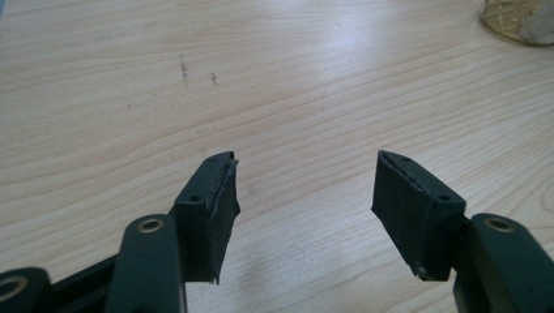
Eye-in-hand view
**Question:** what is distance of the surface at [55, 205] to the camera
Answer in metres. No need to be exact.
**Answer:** It's about 0.16 m away.

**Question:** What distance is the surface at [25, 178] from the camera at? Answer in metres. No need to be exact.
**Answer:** It's about 0.17 m away.

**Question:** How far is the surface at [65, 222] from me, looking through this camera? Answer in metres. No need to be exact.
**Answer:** Looks like 0.16 m.

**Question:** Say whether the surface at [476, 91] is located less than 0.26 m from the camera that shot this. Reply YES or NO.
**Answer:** YES

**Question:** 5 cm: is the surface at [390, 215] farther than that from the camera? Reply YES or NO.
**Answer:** YES

